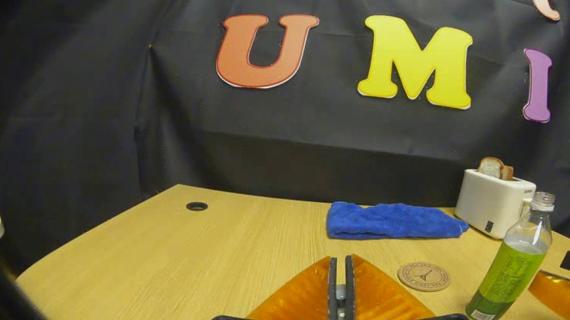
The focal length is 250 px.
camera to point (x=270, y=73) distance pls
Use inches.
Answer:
25.7 inches.
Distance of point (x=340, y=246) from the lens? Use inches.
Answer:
16.2 inches.
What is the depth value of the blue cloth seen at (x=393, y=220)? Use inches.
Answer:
18.5 inches.
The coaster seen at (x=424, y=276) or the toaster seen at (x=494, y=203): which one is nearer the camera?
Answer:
The coaster.
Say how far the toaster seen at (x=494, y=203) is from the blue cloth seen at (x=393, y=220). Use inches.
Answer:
9.6 inches.
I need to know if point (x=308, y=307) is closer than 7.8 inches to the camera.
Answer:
Yes.
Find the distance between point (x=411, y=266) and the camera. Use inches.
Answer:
12.8 inches.
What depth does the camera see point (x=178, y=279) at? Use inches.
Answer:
10.9 inches.
